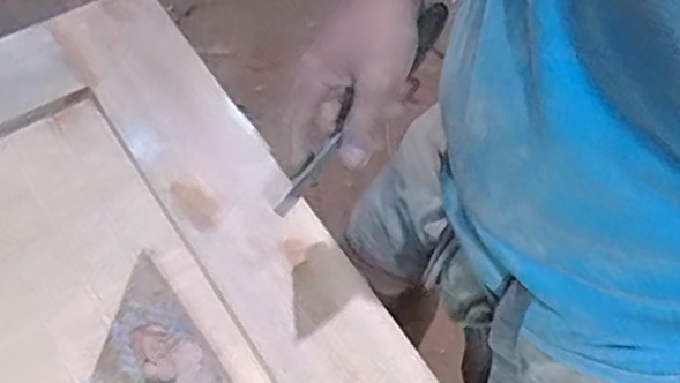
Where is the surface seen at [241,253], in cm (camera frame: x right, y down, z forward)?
(-7.9, 5.3, 60.0)

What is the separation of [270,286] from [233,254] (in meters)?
0.045

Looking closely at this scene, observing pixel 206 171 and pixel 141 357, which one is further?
pixel 206 171

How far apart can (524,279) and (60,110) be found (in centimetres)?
46.7

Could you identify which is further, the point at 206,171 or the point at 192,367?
the point at 206,171

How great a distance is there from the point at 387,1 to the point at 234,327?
272 mm

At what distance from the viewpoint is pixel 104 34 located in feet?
2.432

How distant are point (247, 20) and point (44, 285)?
179.4 cm

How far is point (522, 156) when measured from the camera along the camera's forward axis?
14.35 inches

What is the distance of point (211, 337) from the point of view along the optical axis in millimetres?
567

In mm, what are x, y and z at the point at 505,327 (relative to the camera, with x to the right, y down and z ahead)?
(116, 95, 477)

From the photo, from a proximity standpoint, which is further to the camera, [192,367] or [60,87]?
[60,87]

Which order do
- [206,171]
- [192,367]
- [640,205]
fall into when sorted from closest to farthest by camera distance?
[640,205], [192,367], [206,171]

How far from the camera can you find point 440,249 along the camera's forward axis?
24.65 inches

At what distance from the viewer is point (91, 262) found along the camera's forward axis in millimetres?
609

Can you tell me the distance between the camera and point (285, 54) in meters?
2.220

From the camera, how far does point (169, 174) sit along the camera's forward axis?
64.8cm

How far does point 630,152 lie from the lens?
303 mm

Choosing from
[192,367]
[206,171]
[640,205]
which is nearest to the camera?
[640,205]

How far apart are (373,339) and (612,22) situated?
33.7cm

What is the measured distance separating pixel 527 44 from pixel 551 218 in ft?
0.306

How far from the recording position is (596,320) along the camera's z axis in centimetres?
43.5

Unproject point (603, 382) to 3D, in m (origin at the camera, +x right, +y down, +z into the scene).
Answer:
(0.187, 0.135, 0.475)
